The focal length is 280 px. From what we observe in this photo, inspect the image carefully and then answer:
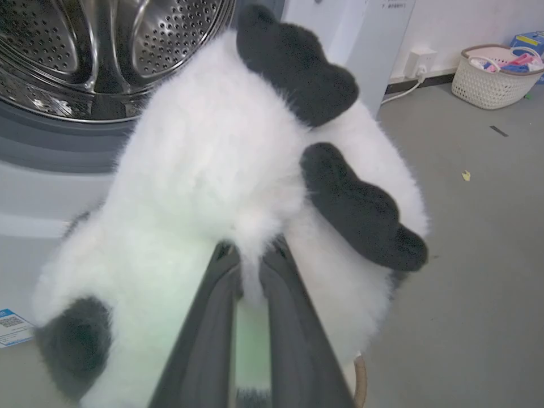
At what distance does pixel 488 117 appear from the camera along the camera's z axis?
3.363 feet

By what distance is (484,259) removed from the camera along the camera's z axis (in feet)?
2.041

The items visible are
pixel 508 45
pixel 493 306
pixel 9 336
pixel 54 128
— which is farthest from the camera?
pixel 508 45

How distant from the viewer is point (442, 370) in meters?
0.471

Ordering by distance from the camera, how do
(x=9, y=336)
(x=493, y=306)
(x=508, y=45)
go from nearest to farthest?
(x=9, y=336) < (x=493, y=306) < (x=508, y=45)

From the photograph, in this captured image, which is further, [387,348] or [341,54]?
[387,348]

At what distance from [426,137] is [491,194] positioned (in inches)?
10.02

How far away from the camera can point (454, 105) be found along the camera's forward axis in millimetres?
1066

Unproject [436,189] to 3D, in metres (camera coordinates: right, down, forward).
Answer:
(0.432, -0.039, 0.761)

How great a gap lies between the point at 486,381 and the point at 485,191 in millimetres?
494

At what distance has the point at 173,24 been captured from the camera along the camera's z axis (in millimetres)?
518

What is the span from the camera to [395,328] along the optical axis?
0.513 meters

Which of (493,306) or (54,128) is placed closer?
(54,128)

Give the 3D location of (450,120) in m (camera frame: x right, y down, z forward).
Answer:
(0.615, -0.289, 0.989)

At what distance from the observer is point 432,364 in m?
0.478

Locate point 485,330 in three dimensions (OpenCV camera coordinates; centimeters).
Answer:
(38.2, 22.8, 51.9)

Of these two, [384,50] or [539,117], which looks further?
[539,117]

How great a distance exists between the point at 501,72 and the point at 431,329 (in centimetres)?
93.7

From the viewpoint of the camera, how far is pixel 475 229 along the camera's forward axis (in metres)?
0.678

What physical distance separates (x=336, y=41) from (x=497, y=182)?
76.0cm

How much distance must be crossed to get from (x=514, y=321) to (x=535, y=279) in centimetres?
13.0

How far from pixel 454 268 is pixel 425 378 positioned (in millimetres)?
243

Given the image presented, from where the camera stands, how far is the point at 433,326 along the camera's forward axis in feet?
1.709
